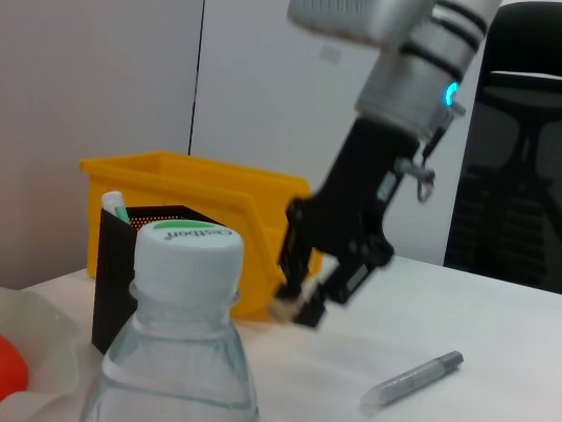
Prompt: Is the breadth of the bottle cap at (x=186, y=260) smaller than 2.7 inches? (Y/N)
Response: Y

